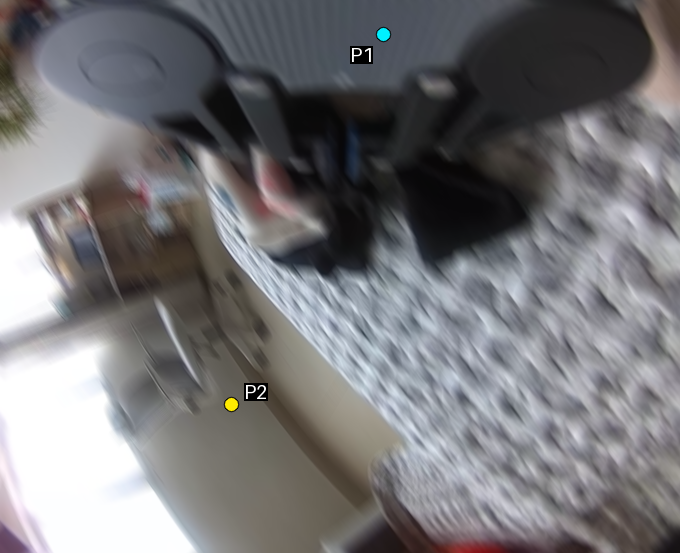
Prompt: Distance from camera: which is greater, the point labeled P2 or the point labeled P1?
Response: The point labeled P2.

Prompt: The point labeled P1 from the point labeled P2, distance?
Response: Approx. 7.4 ft.

